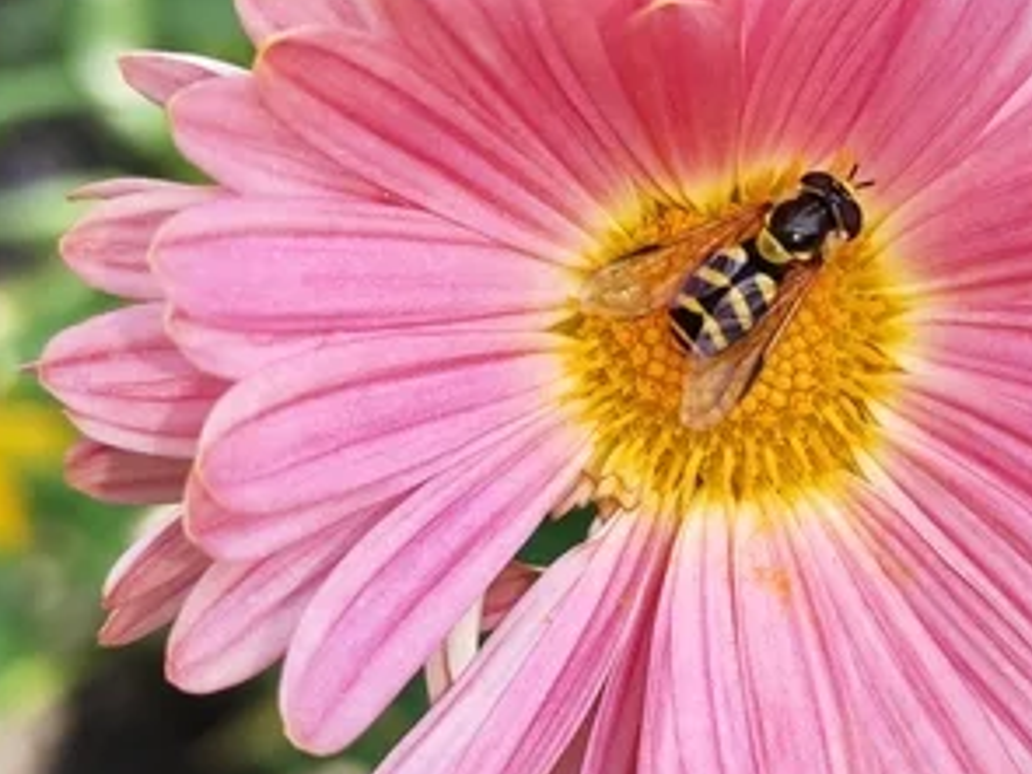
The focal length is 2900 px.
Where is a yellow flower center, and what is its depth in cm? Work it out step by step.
Position in the image: (767, 418)
Edges: (582, 425), (900, 341)
Apparent size = √((900 − 582)² + (425 − 341)²) = 329 px
Real size ≈ 1.8 cm
Distance from the camera = focal length × real size / apparent size = 2900 × 1.8 / 329 = 15.9 cm
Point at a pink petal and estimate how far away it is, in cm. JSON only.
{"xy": [932, 751], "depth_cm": 13.7}
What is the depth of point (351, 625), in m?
0.132
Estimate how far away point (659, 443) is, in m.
0.154
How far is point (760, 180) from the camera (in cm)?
14.8
